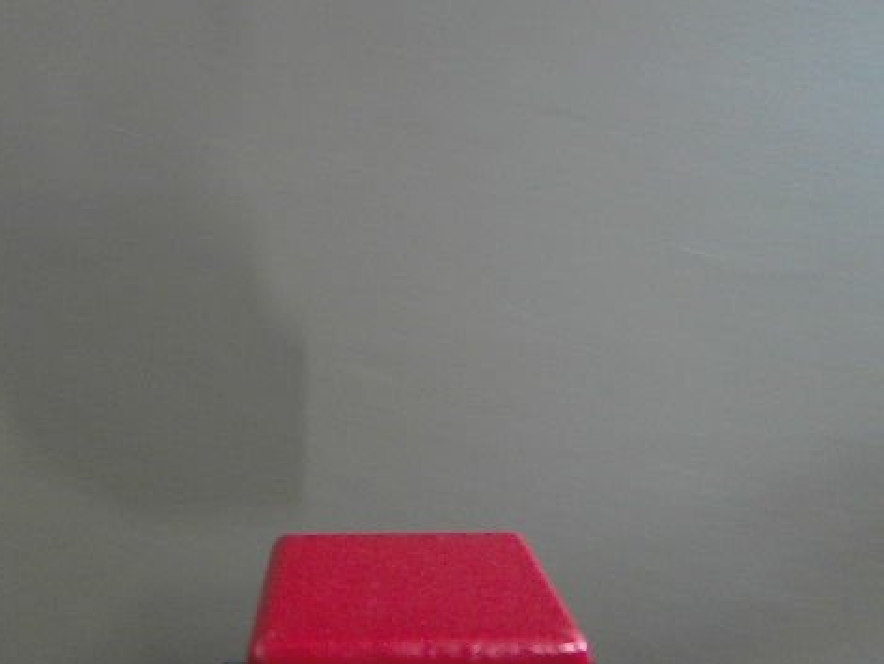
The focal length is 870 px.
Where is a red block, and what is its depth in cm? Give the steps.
Location: (360, 610)
Opposite edges: (260, 609), (564, 609)
Size in pixels = 564 - 260 = 304 px
Actual size: about 5.0 cm
Depth = focal length * actual size / size in pixels = 870 * 5.0 / 304 = 14.3 cm
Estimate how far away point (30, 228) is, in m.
0.232
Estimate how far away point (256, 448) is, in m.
0.235
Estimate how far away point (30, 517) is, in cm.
23.3
